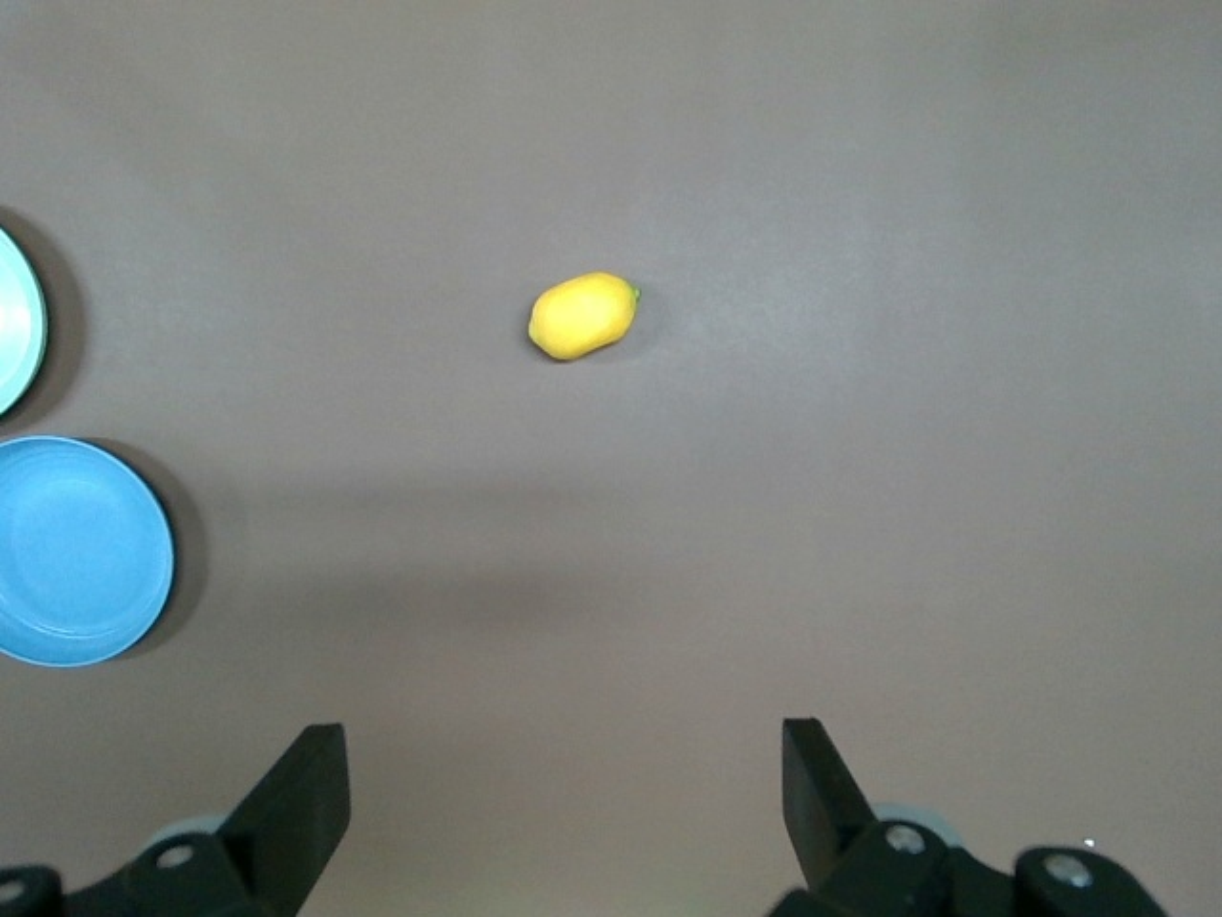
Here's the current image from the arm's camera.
The true width of the lemon at (587, 310) is 5.7 centimetres.
The overall length of the lemon at (587, 310) works out to 9.3 centimetres.
